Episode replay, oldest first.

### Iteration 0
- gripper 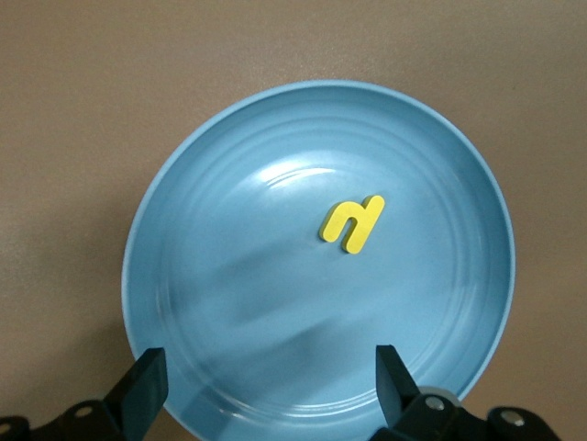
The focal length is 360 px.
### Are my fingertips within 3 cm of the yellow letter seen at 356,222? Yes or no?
No.


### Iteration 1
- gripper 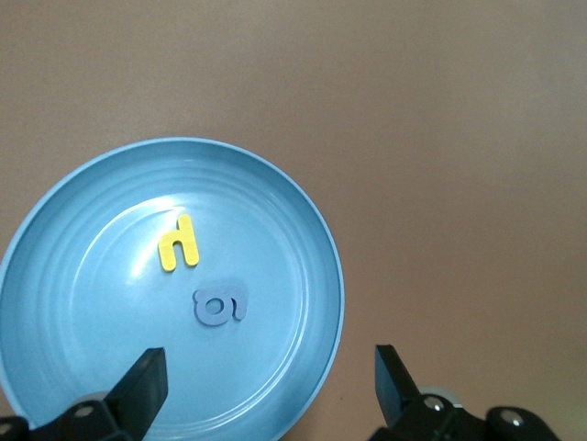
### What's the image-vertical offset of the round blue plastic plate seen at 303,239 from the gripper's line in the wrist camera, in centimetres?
3.6 up

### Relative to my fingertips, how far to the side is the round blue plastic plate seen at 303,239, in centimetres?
1.7 right

